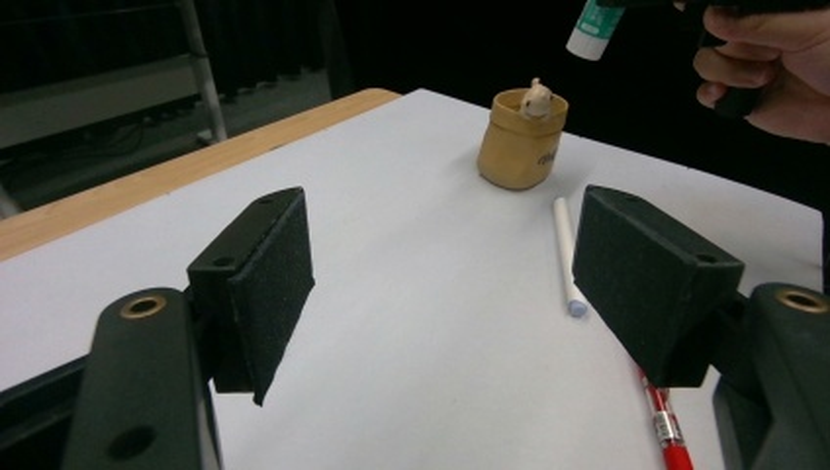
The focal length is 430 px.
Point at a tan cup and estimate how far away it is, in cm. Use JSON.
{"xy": [519, 143], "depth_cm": 39.9}
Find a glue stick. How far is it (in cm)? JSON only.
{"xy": [598, 20], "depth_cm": 28.0}
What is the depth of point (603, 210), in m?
0.099
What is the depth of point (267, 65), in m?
2.419
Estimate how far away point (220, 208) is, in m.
0.386
